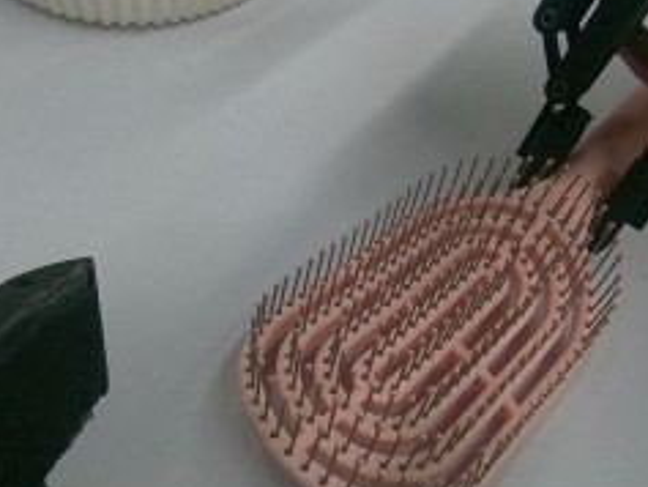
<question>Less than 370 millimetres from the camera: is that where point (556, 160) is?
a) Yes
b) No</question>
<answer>a</answer>
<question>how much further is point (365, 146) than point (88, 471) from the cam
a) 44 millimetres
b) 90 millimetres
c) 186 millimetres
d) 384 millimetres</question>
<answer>b</answer>
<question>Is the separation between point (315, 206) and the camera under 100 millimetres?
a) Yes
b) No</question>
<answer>b</answer>
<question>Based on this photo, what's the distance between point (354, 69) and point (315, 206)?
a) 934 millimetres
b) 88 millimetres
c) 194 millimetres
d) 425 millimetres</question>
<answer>b</answer>
